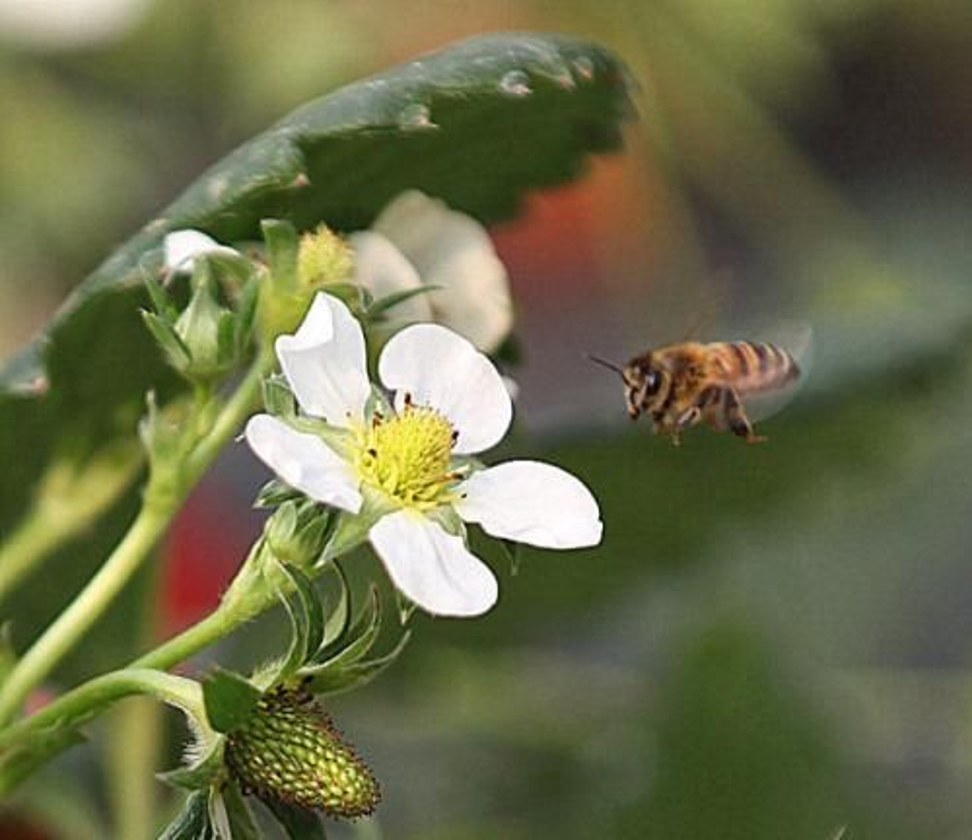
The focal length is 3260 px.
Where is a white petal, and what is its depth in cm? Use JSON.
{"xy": [453, 265], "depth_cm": 27.3}
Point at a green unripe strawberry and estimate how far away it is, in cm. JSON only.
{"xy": [300, 757], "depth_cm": 22.0}
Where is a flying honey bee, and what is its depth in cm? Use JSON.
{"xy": [704, 384], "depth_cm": 27.4}
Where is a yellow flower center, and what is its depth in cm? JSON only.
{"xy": [409, 457], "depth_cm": 23.1}
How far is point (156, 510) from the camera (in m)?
0.247
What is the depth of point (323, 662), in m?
0.225
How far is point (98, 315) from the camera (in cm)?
26.5
